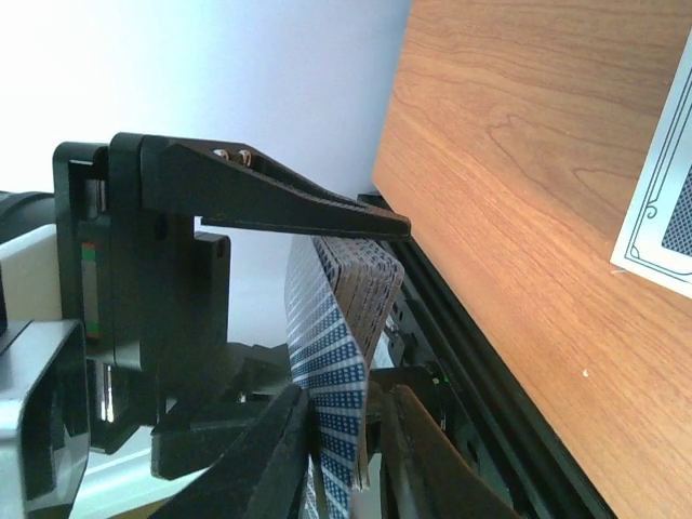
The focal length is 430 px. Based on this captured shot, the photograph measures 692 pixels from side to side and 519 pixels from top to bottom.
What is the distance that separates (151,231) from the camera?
0.393ft

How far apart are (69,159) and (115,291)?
1.51 inches

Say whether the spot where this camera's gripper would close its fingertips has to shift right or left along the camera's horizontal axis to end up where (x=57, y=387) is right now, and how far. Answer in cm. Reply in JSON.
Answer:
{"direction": "left", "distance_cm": 6.7}

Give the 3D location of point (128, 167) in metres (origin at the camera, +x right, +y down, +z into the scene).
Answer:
(-0.059, -0.025, 0.114)

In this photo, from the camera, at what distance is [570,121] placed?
0.219 metres

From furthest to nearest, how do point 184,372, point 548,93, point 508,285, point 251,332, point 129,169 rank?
point 251,332
point 508,285
point 548,93
point 184,372
point 129,169

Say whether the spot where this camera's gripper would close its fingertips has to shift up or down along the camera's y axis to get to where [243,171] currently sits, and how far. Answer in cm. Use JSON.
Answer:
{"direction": "up", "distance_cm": 5.8}

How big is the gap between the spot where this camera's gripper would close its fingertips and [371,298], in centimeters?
2.6

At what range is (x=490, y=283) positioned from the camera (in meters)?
0.281

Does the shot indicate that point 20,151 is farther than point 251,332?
No

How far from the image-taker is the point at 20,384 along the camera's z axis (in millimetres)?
78

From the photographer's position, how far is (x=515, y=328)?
25.7cm

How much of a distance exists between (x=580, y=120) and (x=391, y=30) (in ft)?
1.027

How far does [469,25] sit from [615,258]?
0.223 meters

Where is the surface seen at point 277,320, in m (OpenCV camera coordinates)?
(-0.106, 0.094, 0.648)

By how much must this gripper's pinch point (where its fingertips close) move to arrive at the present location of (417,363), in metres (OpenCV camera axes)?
(0.059, 0.054, 0.260)

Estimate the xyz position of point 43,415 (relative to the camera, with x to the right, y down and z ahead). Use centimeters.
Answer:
(-6.4, 3.3, 8.8)

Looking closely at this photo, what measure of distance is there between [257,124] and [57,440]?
0.434 meters

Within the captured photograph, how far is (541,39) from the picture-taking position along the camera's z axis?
24.0 centimetres

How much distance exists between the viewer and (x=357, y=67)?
0.473m

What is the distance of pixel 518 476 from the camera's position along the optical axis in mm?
254

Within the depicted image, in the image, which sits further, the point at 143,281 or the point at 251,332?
the point at 251,332

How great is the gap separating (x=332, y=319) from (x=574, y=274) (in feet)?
0.556

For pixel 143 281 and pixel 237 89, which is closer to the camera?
pixel 143 281

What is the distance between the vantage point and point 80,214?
0.119m

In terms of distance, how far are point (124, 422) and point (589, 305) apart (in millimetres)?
206

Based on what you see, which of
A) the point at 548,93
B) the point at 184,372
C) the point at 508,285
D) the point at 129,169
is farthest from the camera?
the point at 508,285
